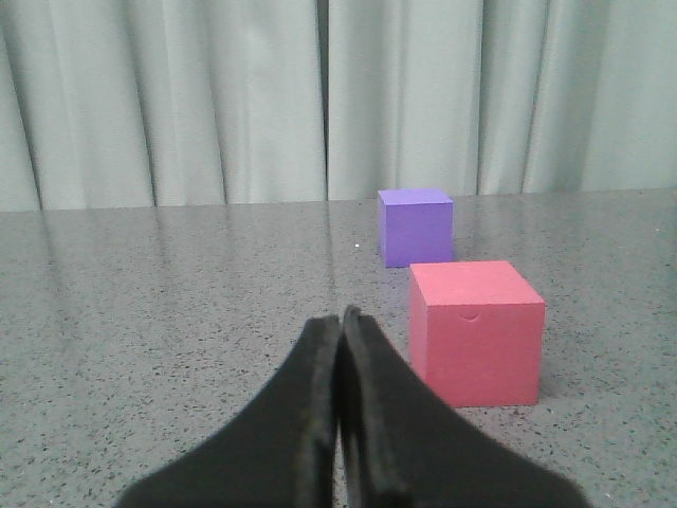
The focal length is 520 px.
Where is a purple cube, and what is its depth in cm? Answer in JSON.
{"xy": [415, 216], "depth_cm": 46.0}
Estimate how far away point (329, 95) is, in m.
0.681
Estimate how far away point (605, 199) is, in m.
0.683
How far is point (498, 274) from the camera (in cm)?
29.4
